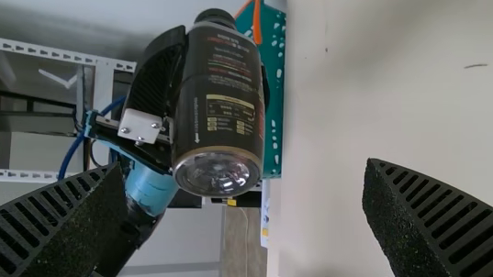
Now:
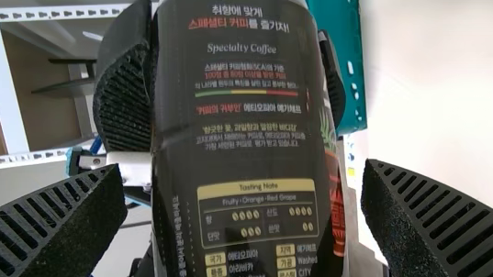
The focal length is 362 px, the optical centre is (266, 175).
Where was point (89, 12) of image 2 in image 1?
[52, 54]
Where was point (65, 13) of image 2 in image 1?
[29, 49]
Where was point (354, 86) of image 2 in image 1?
[274, 138]
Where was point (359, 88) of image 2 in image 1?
[278, 140]
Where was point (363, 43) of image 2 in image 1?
[283, 109]
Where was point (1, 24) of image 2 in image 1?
out of view
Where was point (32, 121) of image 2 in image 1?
out of view
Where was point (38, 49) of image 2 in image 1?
out of view
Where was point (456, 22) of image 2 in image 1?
[340, 97]
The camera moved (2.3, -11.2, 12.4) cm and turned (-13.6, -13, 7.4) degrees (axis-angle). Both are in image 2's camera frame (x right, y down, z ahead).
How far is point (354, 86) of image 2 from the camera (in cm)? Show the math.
Same point in image 1: (274, 138)
Lens distortion: small
Corrected for the turn = (274, 138) rotated by (13.6, 13, -7.4) degrees = (350, 38)
Shift in y = 38 - 86 = -48 px
Pixels from centre = 38 - 175 = -137 px
Depth = (focal length · move down - pixels from centre · move ahead) / shift = (362 · (-11.2) - (-137) · 12.4) / (-48) = (-4054.4 - (-1698.8)) / (-48) = -2355.6 / (-48) = 49.1 cm
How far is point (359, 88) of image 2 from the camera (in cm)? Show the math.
Same point in image 1: (278, 140)
Lens distortion: small
Corrected for the turn = (278, 140) rotated by (13.6, 13, -7.4) degrees = (354, 40)
Shift in y = 40 - 88 = -48 px
Pixels from centre = 40 - 175 = -135 px
Depth = (focal length · move down - pixels from centre · move ahead) / shift = (362 · (-11.2) - (-135) · 12.4) / (-48) = (-4054.4 - (-1674)) / (-48) = -2380.4 / (-48) = 49.6 cm
